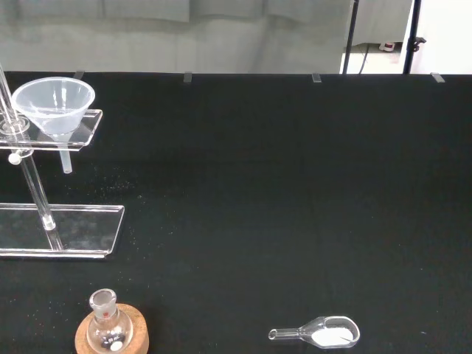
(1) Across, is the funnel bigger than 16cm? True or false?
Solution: False.
